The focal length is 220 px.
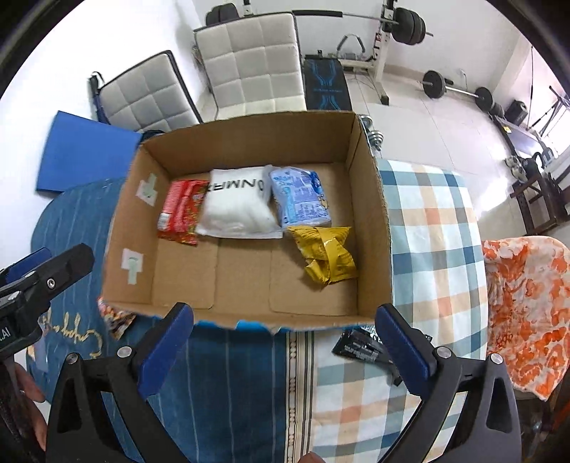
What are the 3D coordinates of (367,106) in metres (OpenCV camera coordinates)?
(0.572, -0.931, 1.259)

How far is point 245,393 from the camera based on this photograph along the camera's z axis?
0.874 ft

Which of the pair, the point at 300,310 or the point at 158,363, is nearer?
the point at 158,363

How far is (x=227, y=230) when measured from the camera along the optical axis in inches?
12.22

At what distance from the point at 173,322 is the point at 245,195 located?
23.2 cm

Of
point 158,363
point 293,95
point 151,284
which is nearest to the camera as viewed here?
point 158,363

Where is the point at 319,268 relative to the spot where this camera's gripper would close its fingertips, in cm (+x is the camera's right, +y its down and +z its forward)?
(4.2, 0.1, 15.1)

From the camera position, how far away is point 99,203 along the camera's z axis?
0.386 meters

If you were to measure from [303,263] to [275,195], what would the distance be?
0.360ft

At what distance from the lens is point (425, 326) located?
0.265 meters

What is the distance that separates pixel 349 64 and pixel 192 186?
175.7 centimetres

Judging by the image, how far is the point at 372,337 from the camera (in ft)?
0.883

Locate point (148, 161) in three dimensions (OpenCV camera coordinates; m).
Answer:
(-0.240, -0.136, 0.312)

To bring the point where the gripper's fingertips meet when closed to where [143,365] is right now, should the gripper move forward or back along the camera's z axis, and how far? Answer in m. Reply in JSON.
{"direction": "back", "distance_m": 0.073}

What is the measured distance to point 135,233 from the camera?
29.2 cm

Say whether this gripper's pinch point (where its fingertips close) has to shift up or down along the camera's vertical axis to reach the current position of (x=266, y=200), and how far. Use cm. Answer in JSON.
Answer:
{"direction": "up", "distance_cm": 9.2}

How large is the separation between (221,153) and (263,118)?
0.102 meters

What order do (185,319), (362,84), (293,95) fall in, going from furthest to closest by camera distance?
1. (362,84)
2. (293,95)
3. (185,319)

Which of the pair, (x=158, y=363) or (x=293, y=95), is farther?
(x=293, y=95)

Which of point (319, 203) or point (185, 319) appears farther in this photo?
point (319, 203)

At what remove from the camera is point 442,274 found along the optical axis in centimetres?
28.6

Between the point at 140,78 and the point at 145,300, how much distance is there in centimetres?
73.9

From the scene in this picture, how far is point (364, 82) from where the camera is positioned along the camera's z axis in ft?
4.487

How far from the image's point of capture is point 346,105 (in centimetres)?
104.9

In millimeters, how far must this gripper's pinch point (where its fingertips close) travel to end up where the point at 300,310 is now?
180

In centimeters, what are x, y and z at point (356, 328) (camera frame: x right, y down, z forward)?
(9.8, 12.5, 27.7)

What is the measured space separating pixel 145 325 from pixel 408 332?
39.5 centimetres
